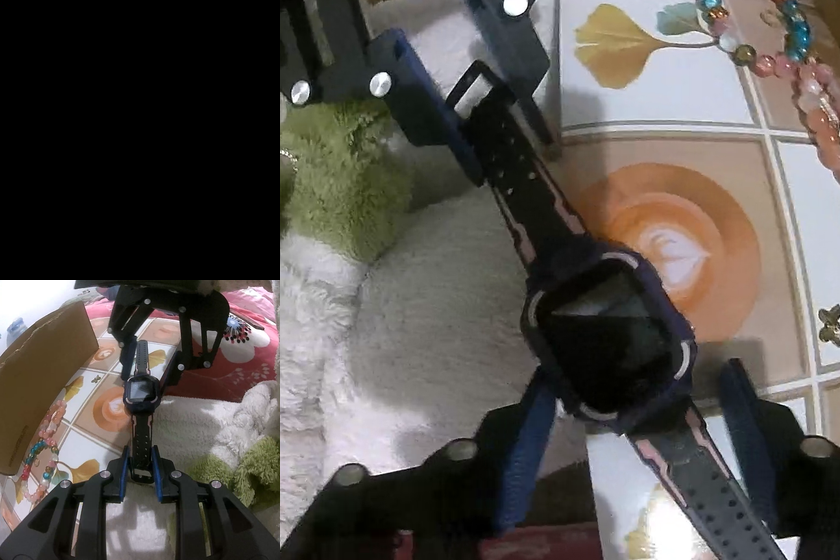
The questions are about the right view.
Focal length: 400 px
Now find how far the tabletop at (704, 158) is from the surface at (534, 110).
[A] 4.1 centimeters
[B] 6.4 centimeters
[B] 6.4 centimeters
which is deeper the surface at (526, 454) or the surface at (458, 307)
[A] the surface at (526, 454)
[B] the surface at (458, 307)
[B] the surface at (458, 307)
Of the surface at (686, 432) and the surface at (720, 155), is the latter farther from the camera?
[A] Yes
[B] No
[A] Yes
